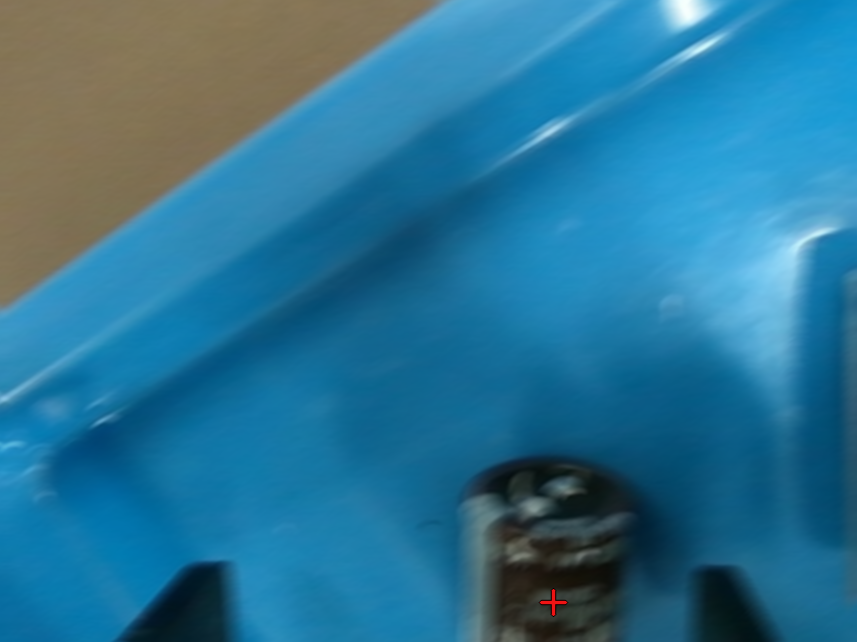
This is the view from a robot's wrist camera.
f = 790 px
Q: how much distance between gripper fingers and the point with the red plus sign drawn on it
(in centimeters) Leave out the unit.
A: 3.9
